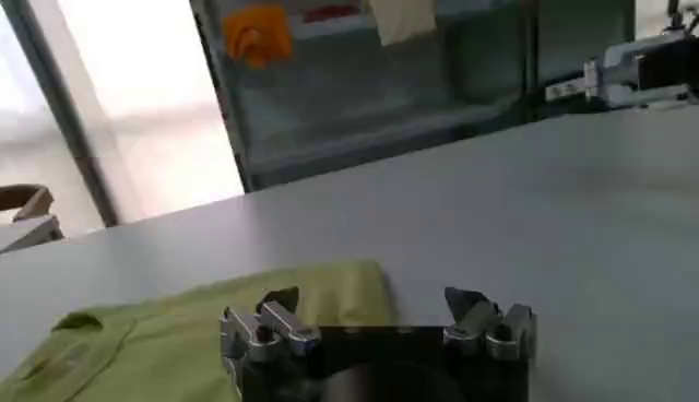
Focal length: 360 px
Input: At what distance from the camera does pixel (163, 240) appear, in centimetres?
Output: 48.7 centimetres
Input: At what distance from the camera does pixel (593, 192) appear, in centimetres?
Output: 39.0 centimetres
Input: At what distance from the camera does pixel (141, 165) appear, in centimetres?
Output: 161.4 centimetres
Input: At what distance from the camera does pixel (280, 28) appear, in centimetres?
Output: 102.9 centimetres
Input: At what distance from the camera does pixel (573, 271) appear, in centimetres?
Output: 27.5 centimetres
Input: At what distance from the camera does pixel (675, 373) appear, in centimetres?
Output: 18.7 centimetres
